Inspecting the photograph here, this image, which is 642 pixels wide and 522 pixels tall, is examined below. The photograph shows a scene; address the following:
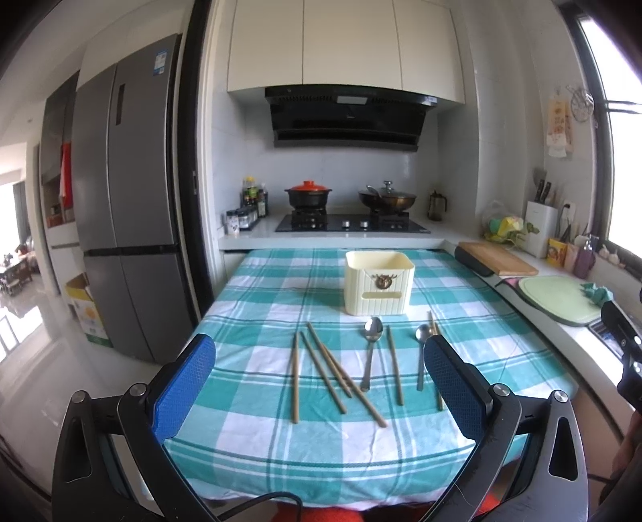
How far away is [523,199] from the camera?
0.867 metres

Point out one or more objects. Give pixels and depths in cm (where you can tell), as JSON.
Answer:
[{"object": "glass lid", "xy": [390, 192]}, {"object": "pale green board", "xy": [556, 295]}, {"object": "wooden board", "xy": [498, 259], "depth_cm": 73.1}, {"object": "red lid", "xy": [308, 186], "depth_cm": 121.9}, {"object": "counter", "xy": [549, 333]}]

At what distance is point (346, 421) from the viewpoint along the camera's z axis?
31.6cm

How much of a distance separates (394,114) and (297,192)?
0.722 metres

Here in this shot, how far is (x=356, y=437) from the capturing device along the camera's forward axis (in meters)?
0.288

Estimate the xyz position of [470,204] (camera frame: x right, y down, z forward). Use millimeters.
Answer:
(798, -326, 1105)

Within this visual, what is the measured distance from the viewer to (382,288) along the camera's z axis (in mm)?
559

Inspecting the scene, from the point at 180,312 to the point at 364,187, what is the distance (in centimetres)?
129.7

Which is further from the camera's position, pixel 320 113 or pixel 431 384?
pixel 320 113

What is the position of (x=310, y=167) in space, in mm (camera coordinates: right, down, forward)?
(-56, -614, 1459)

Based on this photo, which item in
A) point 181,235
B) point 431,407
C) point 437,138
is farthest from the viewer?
point 437,138

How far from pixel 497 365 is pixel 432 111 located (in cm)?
155.8

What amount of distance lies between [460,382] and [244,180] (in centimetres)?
152.2

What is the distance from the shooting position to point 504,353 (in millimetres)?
409

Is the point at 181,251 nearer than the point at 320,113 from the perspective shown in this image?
Yes

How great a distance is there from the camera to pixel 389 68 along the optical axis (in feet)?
2.982

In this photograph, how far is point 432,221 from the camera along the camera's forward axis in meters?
1.392

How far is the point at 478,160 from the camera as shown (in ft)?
3.213
